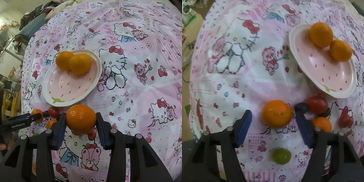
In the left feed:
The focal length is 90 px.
Does the plate near (x=62, y=89) sit beyond the 20 centimeters mark from the camera?
(a) Yes (b) No
Answer: a
Could you check if the spot at (x=143, y=33) is closer to the camera than 8 centimeters?
(a) Yes (b) No
Answer: b
How far into the scene is the spot at (x=81, y=111), counting from the camera?
(a) 5.0 centimeters (b) 10.4 centimeters (c) 21.8 centimeters (d) 2.4 centimeters
Answer: b
Does the spot at (x=9, y=79) sit beyond the 300 centimeters mark from the camera?
(a) No (b) Yes
Answer: a
Depth check: which is nearer the camera, the spot at (x=105, y=69) or the spot at (x=48, y=156)?
(a) the spot at (x=105, y=69) (b) the spot at (x=48, y=156)
Answer: b
